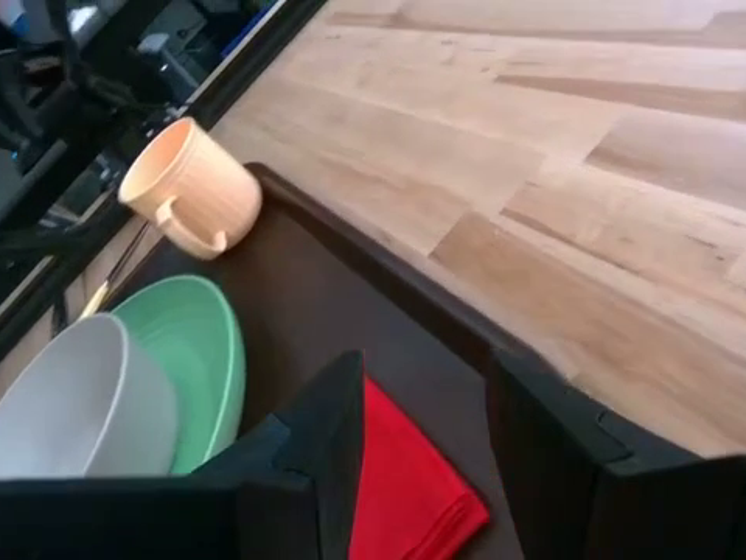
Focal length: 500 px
Is the cup too big across to fit between gripper fingers set to 4.8 cm?
(A) No
(B) Yes

(B) Yes

In which horizontal direction must the pale yellow handle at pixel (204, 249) be translated to be centred in the frame?
(A) right
(B) left

(A) right

Toward the pale yellow handle at pixel (204, 249), how far does the cup at pixel (190, 189) need to go in each camera direction: left/right, up/down, forward/back?
(A) 1.0 cm to the right, 4.7 cm down and 0.4 cm forward
(B) 1.0 cm to the right, 4.7 cm up and 0.4 cm forward

(A) 1.0 cm to the right, 4.7 cm down and 0.4 cm forward

